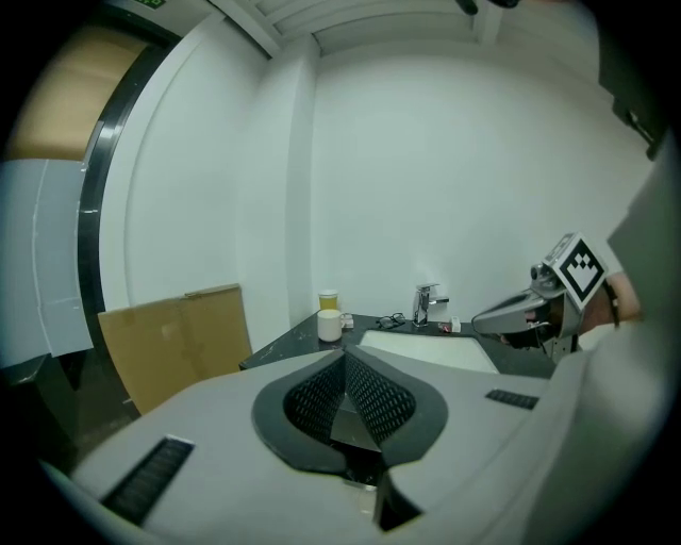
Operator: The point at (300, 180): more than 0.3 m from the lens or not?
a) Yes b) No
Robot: a) Yes
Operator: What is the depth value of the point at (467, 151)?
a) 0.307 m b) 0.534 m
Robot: b) 0.534 m
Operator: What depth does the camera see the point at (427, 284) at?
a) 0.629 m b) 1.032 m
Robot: a) 0.629 m
